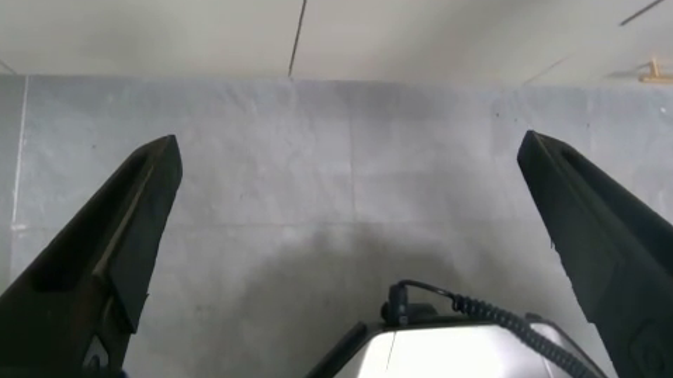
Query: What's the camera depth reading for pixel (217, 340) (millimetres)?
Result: 729
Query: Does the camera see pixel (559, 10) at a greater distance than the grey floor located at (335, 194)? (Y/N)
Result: N
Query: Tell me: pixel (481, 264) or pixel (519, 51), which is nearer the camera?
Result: pixel (519, 51)
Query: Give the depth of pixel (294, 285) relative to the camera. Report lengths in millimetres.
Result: 766
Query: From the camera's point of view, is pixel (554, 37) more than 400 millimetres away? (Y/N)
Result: Y
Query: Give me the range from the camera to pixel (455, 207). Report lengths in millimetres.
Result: 840
